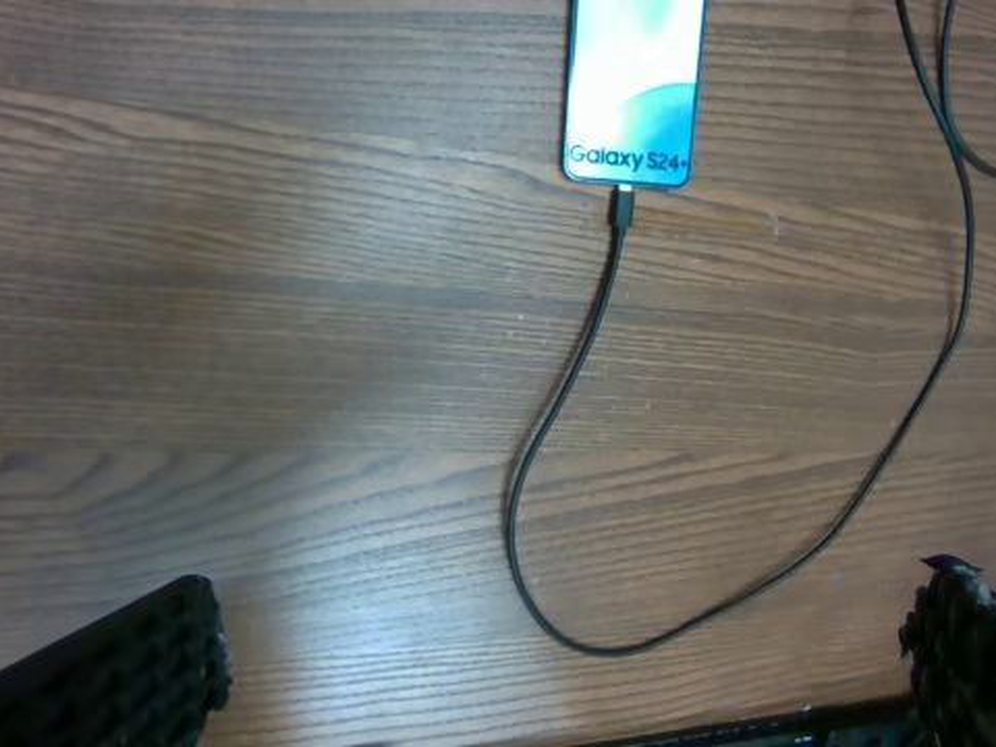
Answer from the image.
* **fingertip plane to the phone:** 326 millimeters
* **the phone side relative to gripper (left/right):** Right
